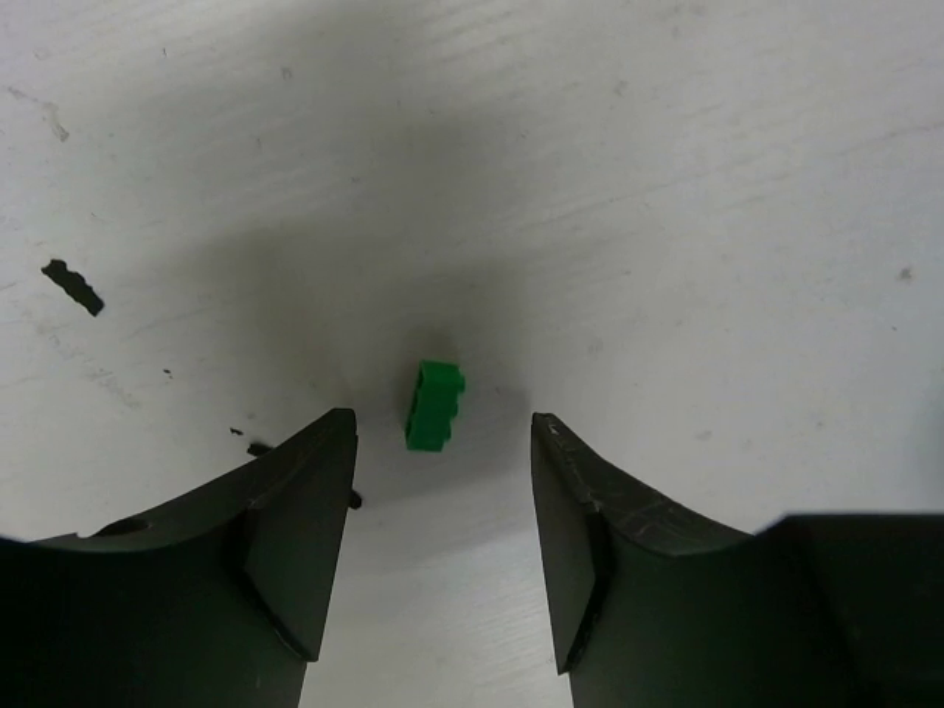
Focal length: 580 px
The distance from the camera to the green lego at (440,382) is 145 millimetres.
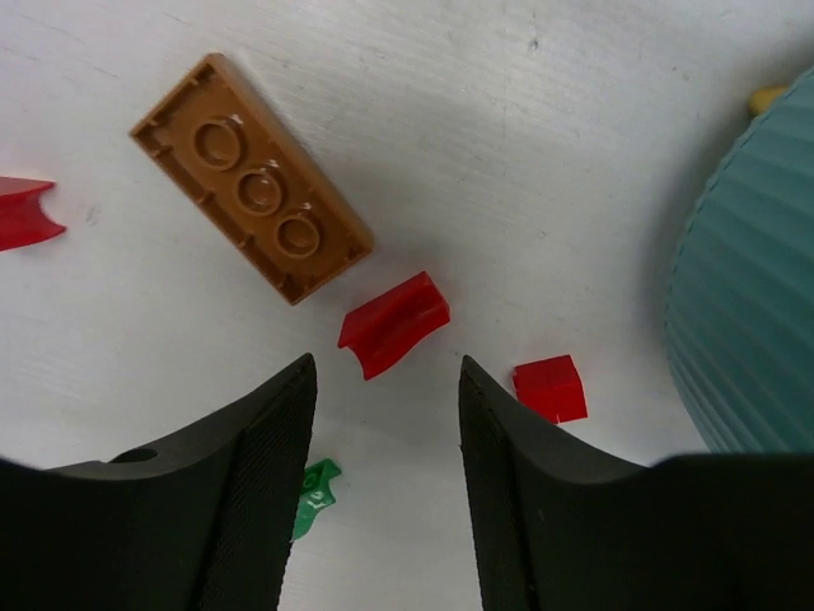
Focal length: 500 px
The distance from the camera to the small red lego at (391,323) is 157 millimetres.
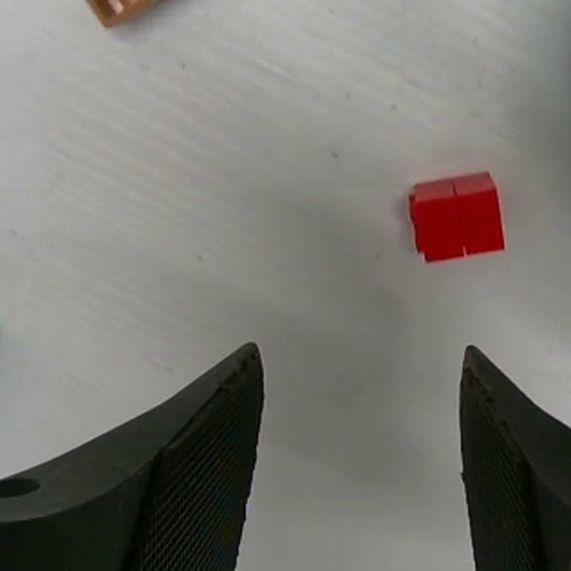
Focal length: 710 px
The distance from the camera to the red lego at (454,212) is 169 millimetres.
